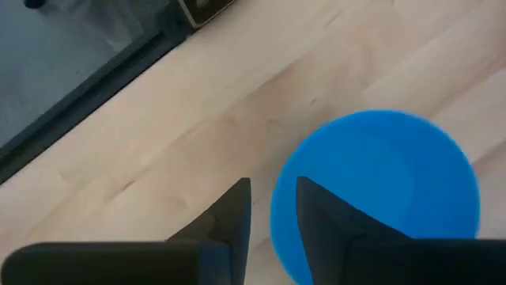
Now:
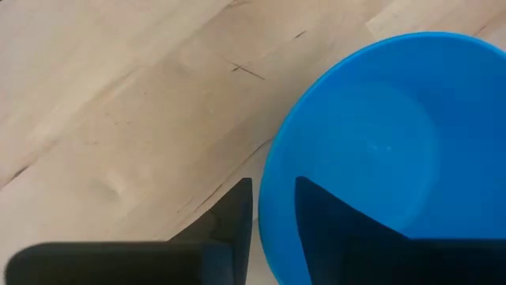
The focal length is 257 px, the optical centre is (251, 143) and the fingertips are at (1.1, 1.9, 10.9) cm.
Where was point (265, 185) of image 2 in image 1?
[276, 198]
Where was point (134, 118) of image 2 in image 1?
[200, 154]
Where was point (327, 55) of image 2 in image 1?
[332, 114]
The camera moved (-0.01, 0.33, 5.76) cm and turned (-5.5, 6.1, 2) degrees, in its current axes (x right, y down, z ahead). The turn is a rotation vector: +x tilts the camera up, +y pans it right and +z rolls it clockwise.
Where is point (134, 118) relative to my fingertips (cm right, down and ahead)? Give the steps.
Same point in image 1: (200, 154)
Lens distortion: small
With the camera's turn undone = (200, 154) rotated by (5.5, -6.1, -2) degrees = (171, 132)
Parallax in x = 171 - 134 = 37 px
Pixels from centre = 171 - 251 = -80 px
Depth = (focal length * move right - pixels from centre * move ahead) / parallax = (257 * (-0.01) - (-80) * 5.76) / 37 = (-2.57 - (-460.8)) / 37 = 458.23 / 37 = 12.4 cm
Right of the camera = (x - centre x) * depth / focal length = (134 - 251) * 12.4 / 257 = -5.6 cm
Down from the camera = (y - centre y) * depth / focal length = (118 - 143) * 12.4 / 257 = -1.2 cm
From the fingertips = (right, down, depth) - fingertips = (-5.6, -1.2, 12.4) - (1.1, 1.9, 10.9) = (-6.7, -3.1, 1.5) cm
If I closed now, would that point be between the fingertips? no
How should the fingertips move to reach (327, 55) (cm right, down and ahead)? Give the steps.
Same point in image 1: (332, 114)
Lens distortion: small
With the camera's turn undone = (332, 114) rotated by (5.5, -6.1, -2) degrees = (302, 87)
Parallax in y = 87 - 55 = 32 px
Pixels from centre = 87 - 143 = -56 px
Depth = (focal length * move down - pixels from centre * move ahead) / parallax = (257 * 0.33 - (-56) * 5.76) / 32 = (84.81 - (-322.56)) / 32 = 407.37 / 32 = 12.7 cm
Right of the camera = (x - centre x) * depth / focal length = (327 - 251) * 12.7 / 257 = 3.8 cm
Down from the camera = (y - centre y) * depth / focal length = (55 - 143) * 12.7 / 257 = -4.3 cm
From the fingertips = (right, down, depth) - fingertips = (3.8, -4.3, 12.7) - (1.1, 1.9, 10.9) = (2.7, -6.2, 1.8) cm
If I closed now, would that point be between the fingertips? no
